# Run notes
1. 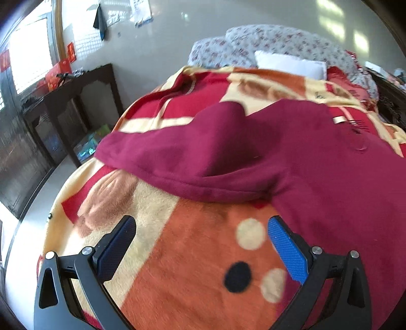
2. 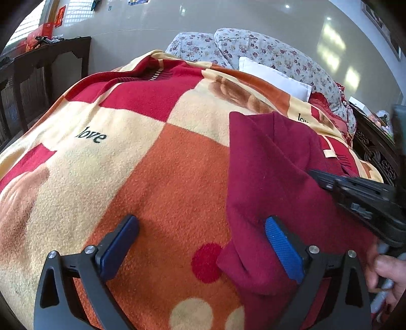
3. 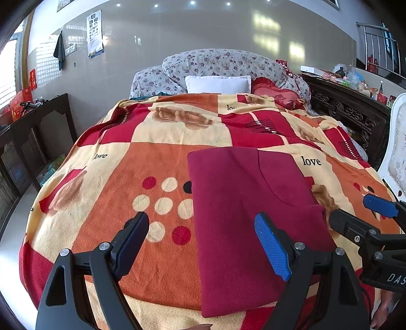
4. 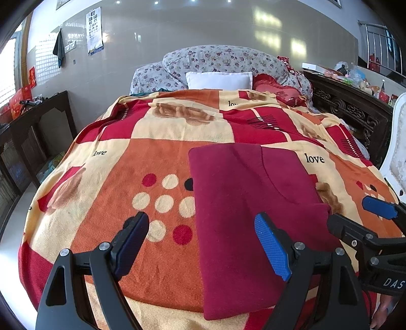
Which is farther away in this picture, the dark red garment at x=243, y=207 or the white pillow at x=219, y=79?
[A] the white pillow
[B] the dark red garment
[A]

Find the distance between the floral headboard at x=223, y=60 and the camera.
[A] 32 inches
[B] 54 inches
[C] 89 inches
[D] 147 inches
[A]

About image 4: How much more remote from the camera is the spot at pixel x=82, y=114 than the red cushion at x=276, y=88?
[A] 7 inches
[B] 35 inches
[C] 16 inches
[C]

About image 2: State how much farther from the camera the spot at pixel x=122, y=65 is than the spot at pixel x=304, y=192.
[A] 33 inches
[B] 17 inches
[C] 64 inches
[A]

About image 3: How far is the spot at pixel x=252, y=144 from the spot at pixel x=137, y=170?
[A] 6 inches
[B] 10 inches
[B]

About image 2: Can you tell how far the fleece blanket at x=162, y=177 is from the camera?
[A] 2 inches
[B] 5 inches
[B]

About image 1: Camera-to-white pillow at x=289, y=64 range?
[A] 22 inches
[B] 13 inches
[A]

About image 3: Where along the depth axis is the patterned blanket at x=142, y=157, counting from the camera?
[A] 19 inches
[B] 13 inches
[B]

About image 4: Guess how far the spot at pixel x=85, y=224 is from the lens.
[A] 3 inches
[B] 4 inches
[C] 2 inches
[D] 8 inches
[D]

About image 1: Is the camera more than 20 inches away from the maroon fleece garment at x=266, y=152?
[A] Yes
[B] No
[B]

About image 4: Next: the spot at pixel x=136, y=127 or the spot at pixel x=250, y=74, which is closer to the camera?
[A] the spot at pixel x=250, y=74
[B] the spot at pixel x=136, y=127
[B]

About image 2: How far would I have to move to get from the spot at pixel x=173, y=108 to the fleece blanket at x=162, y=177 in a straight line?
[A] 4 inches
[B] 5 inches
[A]

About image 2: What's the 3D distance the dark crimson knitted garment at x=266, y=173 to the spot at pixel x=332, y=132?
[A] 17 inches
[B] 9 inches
[A]

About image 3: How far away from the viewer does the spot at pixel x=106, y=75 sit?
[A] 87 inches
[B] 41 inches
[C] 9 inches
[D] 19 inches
[B]

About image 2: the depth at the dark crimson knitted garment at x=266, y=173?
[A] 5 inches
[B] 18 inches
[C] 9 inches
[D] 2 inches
[A]

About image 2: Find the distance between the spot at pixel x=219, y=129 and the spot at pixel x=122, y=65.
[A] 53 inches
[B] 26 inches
[A]

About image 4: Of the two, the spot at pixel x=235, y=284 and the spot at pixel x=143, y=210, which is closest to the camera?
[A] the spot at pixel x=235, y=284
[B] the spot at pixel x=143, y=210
[A]

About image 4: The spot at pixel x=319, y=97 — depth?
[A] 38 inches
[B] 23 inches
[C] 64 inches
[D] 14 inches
[A]

